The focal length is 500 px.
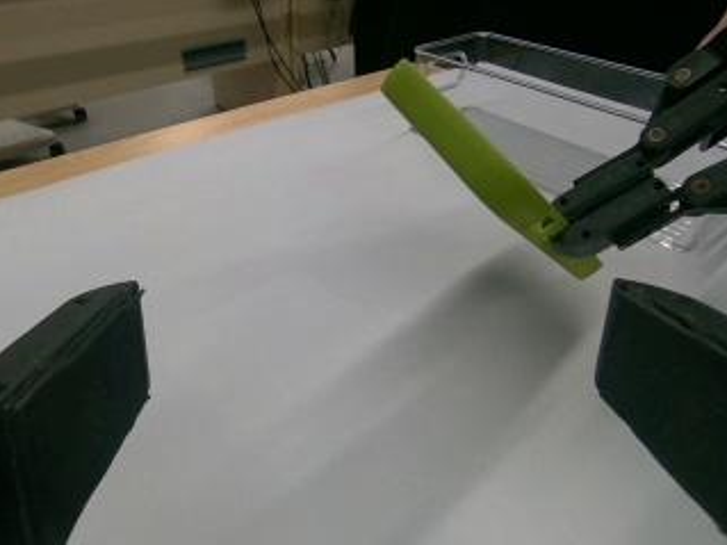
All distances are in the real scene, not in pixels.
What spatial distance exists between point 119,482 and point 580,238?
0.201m

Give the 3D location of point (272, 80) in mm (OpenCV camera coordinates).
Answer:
(-315, -658, 1671)

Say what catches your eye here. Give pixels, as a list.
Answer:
- case (484, 169)

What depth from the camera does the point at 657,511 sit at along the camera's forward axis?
0.199 m

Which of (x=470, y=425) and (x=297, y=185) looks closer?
(x=470, y=425)

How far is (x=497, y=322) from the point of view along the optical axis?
27.5cm

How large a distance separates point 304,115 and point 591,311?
33.2 centimetres

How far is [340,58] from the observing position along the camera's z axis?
1.766 m

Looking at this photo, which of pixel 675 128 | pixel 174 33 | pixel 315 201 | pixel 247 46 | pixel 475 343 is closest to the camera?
pixel 675 128

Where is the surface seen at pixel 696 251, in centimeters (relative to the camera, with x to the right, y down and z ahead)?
(21.2, -1.3, 33.6)

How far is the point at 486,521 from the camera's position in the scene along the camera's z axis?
19.1 centimetres

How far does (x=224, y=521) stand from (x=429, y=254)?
7.76 inches

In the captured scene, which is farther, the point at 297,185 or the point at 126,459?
the point at 297,185

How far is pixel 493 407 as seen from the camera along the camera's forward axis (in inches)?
9.12

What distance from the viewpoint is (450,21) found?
4.055ft

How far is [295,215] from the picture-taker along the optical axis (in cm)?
34.9

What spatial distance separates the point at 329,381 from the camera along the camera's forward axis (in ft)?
0.776

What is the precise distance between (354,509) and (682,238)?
0.285 meters
